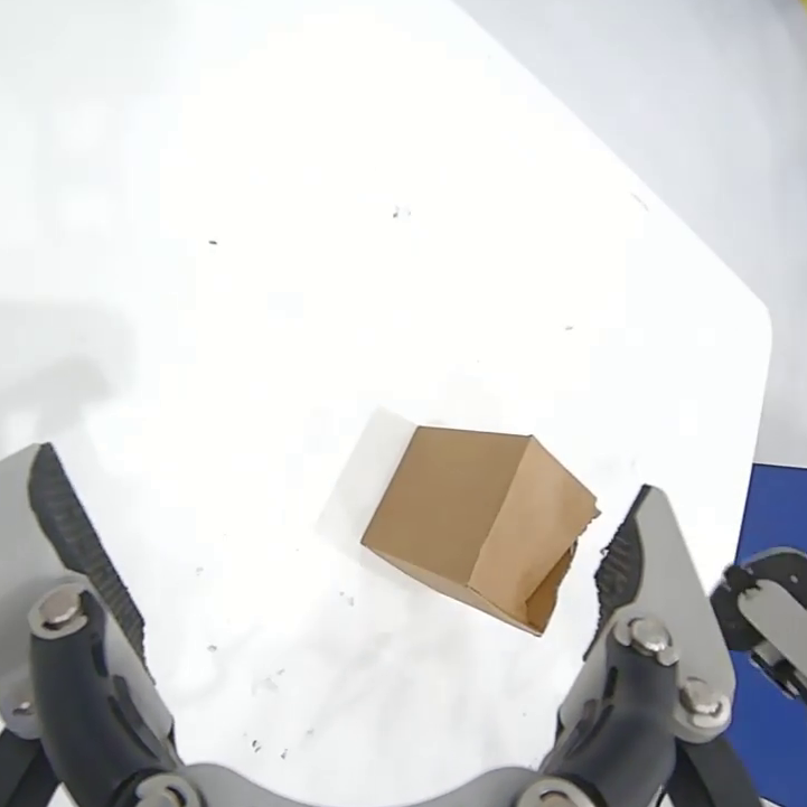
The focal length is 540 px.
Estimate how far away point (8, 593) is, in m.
0.074
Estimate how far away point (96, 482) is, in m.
0.215
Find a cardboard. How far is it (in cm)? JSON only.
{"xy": [481, 516], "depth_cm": 25.0}
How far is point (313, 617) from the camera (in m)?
0.292
